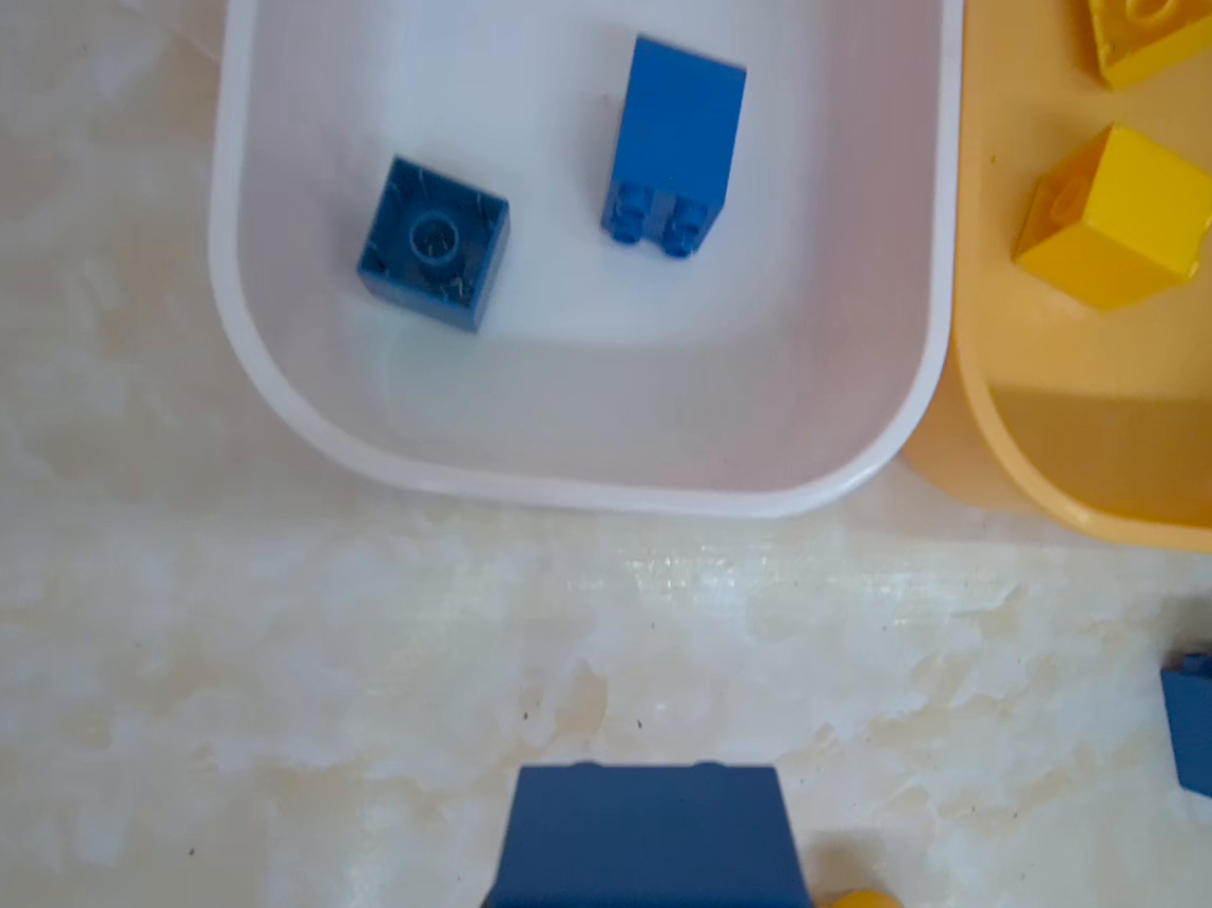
> Which way, rightward or leftward in the camera's view, must the blue lego at pixel (649,896) be slid to knock into the square yellow brick at pixel (1119,219)? Format: JSON
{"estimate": "rightward"}
> If my eyes are on the blue lego at pixel (649,896) and I'm where the camera is, should I glance left or right to spot the square yellow brick at pixel (1119,219)? Format: JSON
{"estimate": "right"}
